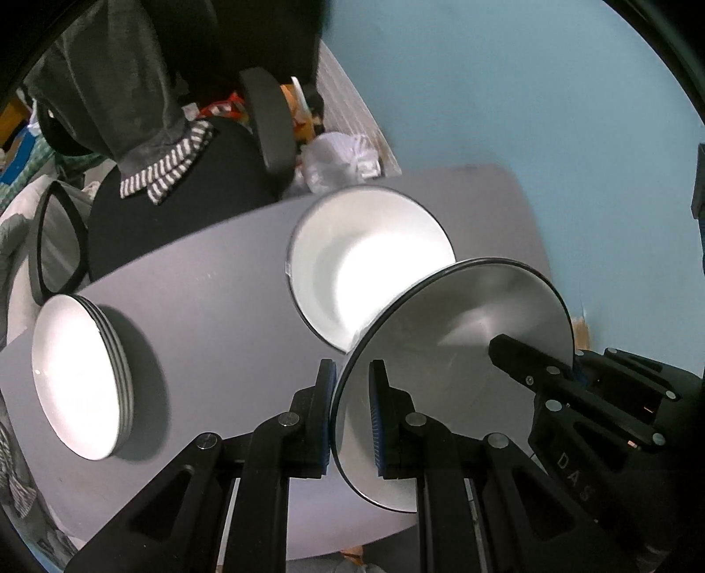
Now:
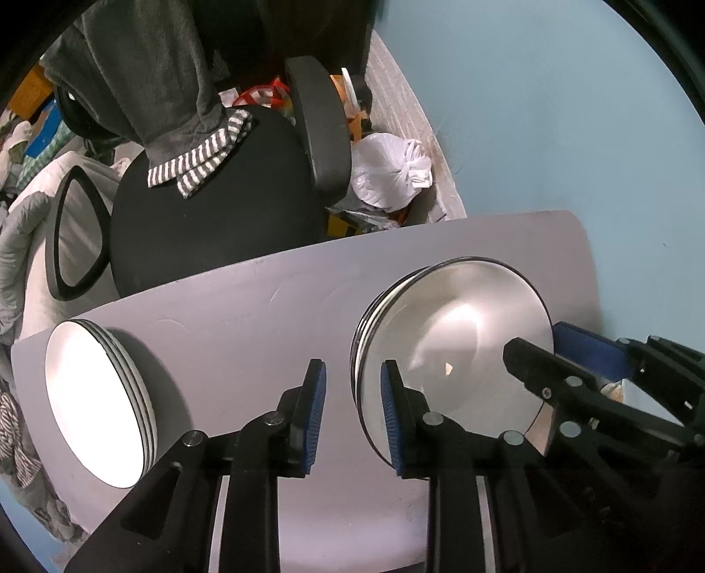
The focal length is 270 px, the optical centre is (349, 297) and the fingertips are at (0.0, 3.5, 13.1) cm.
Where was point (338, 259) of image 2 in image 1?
[284, 216]
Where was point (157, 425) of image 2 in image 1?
[133, 391]
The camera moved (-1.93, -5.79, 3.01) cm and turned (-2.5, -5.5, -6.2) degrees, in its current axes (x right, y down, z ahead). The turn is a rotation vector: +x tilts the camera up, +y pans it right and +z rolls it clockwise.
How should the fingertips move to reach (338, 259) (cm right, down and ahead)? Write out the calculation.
Match in image 1: (284, 216)
Lens distortion: small
Corrected for the turn = (284, 216) rotated by (2.5, 5.5, 6.2) degrees = (320, 199)
Parallax in y = 199 - 259 = -60 px
Pixels from centre = 199 - 297 = -98 px
Depth = (focal length * move down - pixels from centre * move ahead) / parallax = (270 * (-5.79) - (-98) * 3.01) / (-60) = (-1563.3 - (-294.98)) / (-60) = -1268.32 / (-60) = 21.1 cm
Right of the camera = (x - centre x) * depth / focal length = (338 - 349) * 21.1 / 270 = -0.9 cm
Down from the camera = (y - centre y) * depth / focal length = (259 - 297) * 21.1 / 270 = -3.0 cm
Offset = (right, down, depth) - fingertips = (-0.9, -3.0, 21.1) - (0.0, 3.5, 13.1) = (-0.9, -6.5, 8.0) cm
Is that point where the fingertips would close? no
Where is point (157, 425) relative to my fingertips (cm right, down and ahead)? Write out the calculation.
Match in image 1: (133, 391)
Lens distortion: too large to triangulate
Depth ~ 18.5 cm
Right of the camera ~ -18.2 cm
Down from the camera ~ 12.1 cm
Offset = (right, down, depth) - fingertips = (-18.2, 12.1, 18.5) - (0.0, 3.5, 13.1) = (-18.2, 8.6, 5.4) cm
Is that point where the fingertips would close? no
